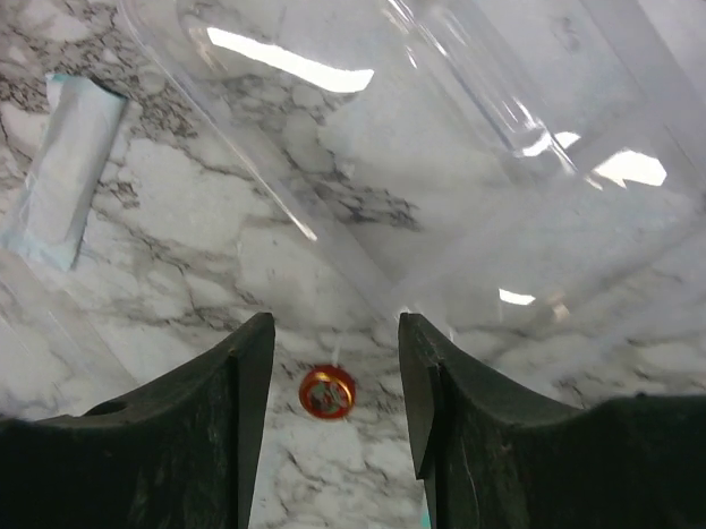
(1) Camera distance of the surface at [176, 393]? Tell me briefly.
Solution: Somewhere near 8.1 cm.
(2) Based on this photo, what's the distance between the surface at [176, 393] and the surface at [87, 320]? Tell me briefly.
Solution: Around 16.8 cm, point to point.
(3) Guess how far the surface at [34, 182] is from the lens. Tell me briefly.
Solution: About 19.1 cm from the camera.
(4) Camera distance of the surface at [353, 512]? Tell me briefly.
Solution: Around 23.0 cm.
(5) Work out how far the surface at [87, 320] is from the camera's viewpoint. Tell me briefly.
Solution: 21.8 cm or so.
(6) Find the distance between the surface at [632, 360] and the camera. Tell me briefly.
Solution: 18.1 cm.
(7) Taking 46 cm as the threshold, is the surface at [104, 212] beyond it from the camera? Yes or no?
Solution: no
(8) Say the depth of the surface at [559, 380]. Answer in a sentence.
Solution: It's about 18.9 cm away.
